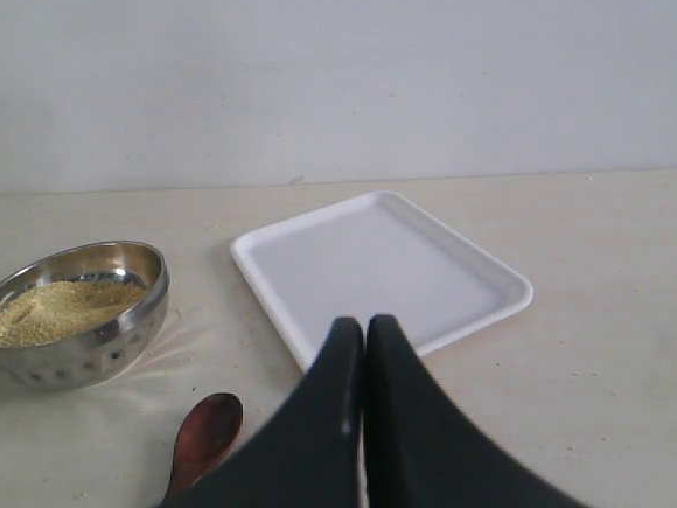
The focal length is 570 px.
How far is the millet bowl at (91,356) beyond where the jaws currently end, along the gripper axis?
about 23.9 centimeters
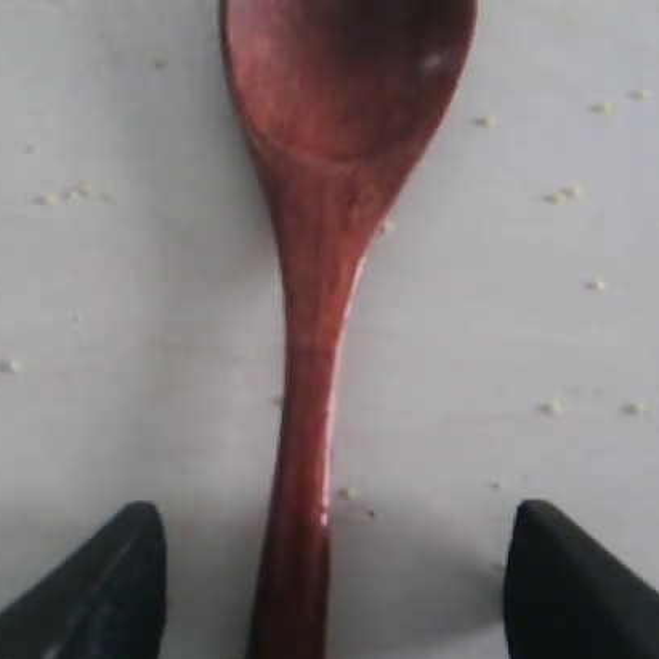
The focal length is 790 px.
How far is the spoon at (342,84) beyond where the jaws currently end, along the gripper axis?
about 2.6 centimeters
